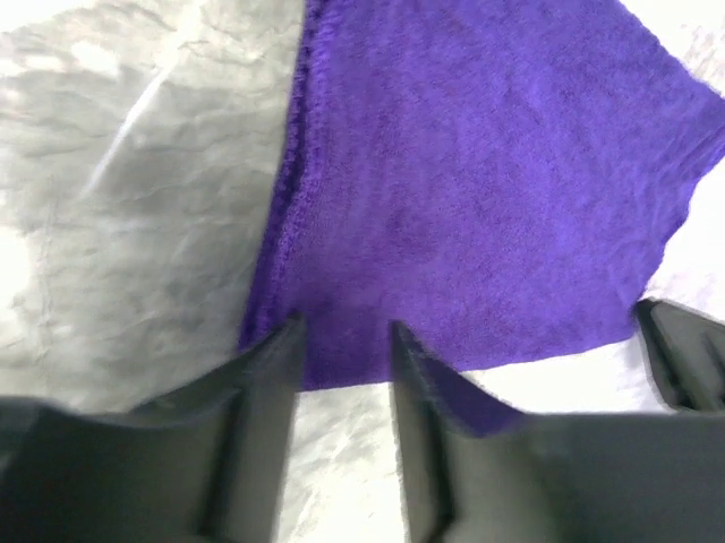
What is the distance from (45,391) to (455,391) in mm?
107

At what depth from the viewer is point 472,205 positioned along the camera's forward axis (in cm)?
17.9

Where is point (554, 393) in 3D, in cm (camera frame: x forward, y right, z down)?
(30.1, 13.2, 8.1)

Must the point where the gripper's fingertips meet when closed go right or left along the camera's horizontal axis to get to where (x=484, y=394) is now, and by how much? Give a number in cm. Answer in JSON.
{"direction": "right", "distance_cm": 3.0}

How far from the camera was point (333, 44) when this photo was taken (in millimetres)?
126

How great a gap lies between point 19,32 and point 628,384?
44.6 centimetres

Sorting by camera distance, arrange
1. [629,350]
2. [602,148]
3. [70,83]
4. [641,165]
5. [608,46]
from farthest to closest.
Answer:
1. [629,350]
2. [641,165]
3. [602,148]
4. [608,46]
5. [70,83]

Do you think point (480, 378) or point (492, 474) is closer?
point (492, 474)

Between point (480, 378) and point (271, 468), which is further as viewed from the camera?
point (480, 378)

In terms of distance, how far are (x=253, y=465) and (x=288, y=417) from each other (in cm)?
3.9

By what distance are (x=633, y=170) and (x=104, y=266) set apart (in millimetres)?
254

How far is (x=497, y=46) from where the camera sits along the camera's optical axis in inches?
6.20

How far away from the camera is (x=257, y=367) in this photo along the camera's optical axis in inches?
3.88

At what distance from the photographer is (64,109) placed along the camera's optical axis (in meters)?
0.098

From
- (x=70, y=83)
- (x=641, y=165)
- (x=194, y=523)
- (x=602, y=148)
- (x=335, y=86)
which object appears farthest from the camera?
(x=641, y=165)

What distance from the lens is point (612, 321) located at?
296 millimetres

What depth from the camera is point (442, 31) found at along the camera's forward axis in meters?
0.143

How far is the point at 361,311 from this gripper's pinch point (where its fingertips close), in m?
0.017

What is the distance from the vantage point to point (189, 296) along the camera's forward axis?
5.13 inches

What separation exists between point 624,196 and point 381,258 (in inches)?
6.49

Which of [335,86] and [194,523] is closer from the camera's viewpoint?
[194,523]

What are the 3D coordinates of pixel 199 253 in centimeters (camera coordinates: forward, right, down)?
(12.8, -4.6, -0.6)

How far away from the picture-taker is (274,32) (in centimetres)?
11.7

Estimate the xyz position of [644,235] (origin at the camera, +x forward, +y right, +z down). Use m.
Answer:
(0.273, 0.176, -0.024)

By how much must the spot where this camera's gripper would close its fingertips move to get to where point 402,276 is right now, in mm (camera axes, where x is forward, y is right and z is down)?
(21, 22, -17)

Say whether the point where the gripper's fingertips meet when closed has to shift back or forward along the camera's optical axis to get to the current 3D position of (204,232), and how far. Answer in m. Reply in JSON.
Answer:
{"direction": "back", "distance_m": 0.023}

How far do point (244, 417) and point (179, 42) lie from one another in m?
0.089
